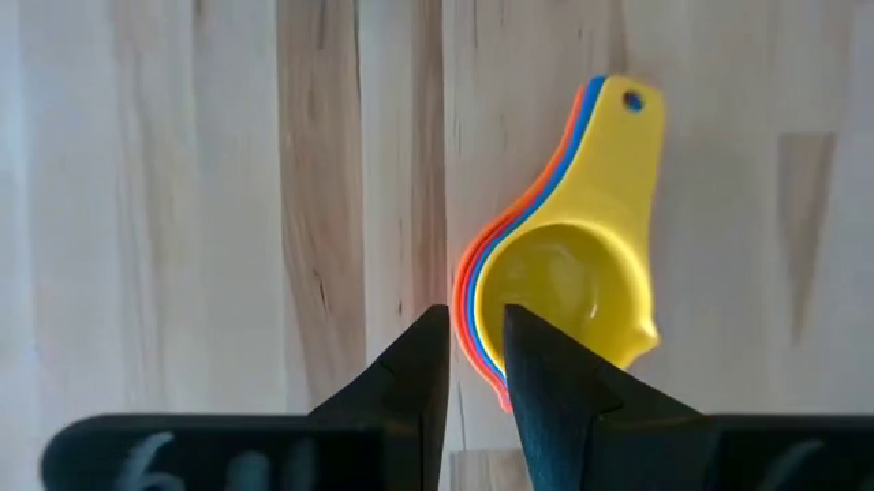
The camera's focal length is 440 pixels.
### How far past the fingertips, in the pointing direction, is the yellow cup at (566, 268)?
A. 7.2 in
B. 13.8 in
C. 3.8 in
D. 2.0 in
C

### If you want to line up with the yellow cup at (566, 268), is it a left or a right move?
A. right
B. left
A

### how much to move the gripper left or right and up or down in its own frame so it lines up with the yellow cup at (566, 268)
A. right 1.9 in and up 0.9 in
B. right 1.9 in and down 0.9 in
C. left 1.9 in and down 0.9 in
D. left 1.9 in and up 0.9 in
B

